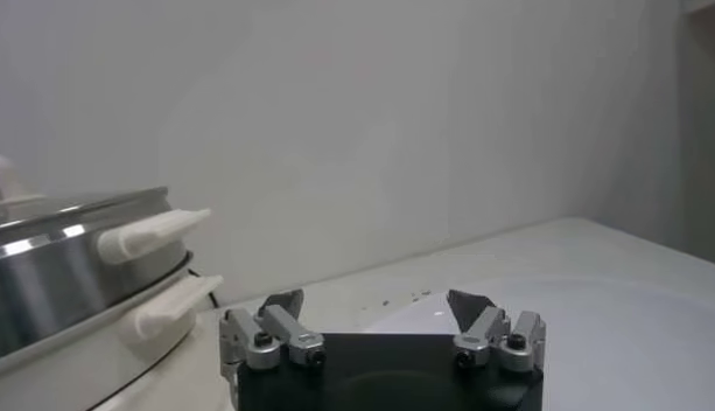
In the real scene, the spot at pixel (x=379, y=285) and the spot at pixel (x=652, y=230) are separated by 48cm, point to point.
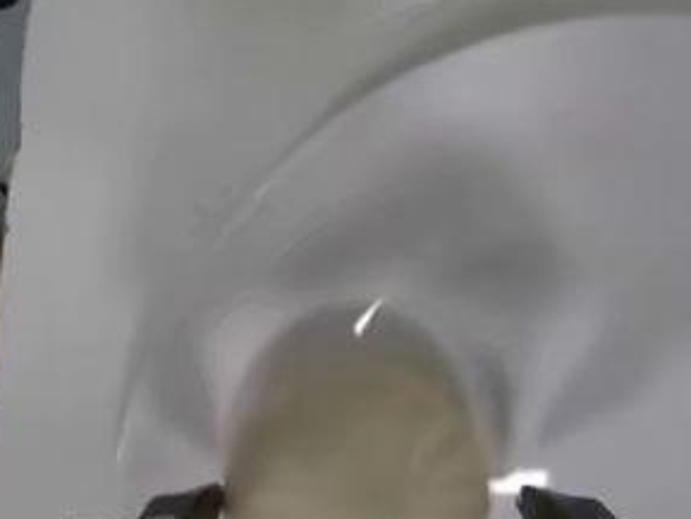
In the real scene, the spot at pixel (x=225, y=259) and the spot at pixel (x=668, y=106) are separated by 14cm, point to point.
